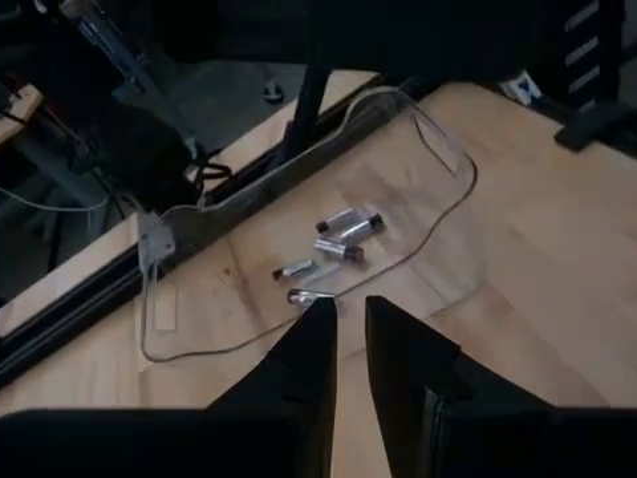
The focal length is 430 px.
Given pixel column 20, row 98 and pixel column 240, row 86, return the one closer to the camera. pixel column 20, row 98
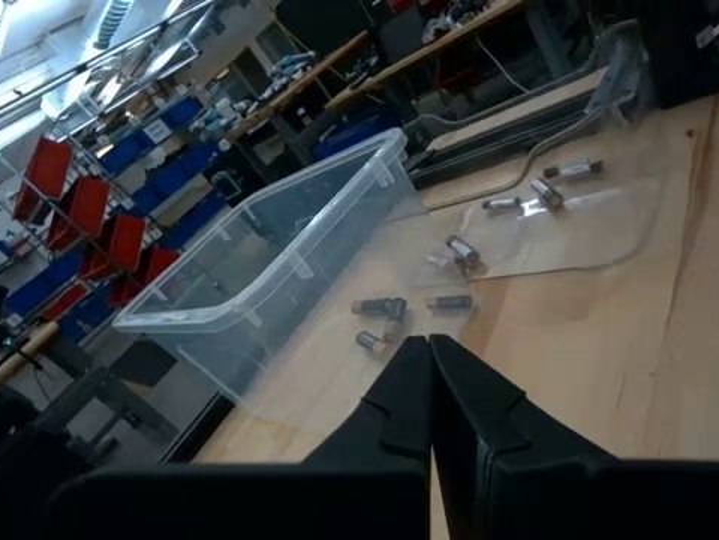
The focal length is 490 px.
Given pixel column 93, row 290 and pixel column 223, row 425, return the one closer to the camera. pixel column 223, row 425
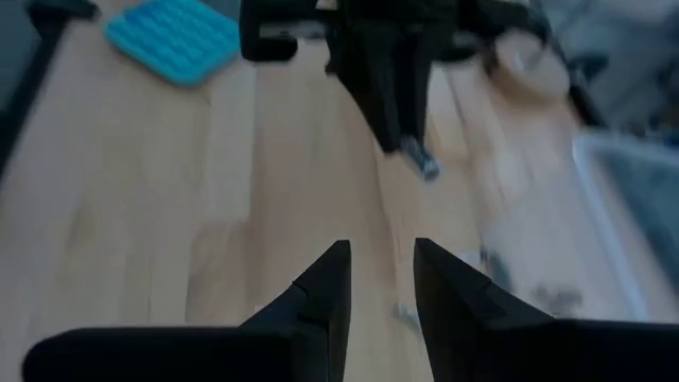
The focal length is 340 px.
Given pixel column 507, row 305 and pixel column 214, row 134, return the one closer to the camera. pixel column 507, row 305
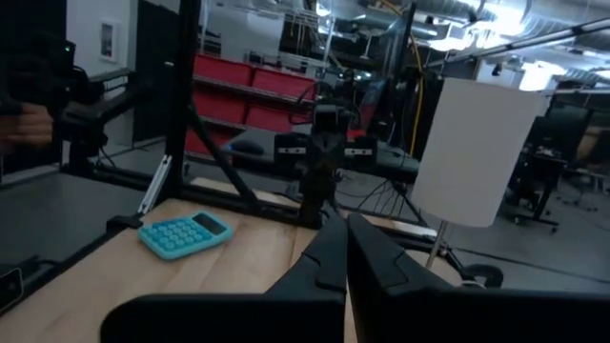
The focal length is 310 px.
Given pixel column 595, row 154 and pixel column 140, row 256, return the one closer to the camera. pixel column 140, row 256
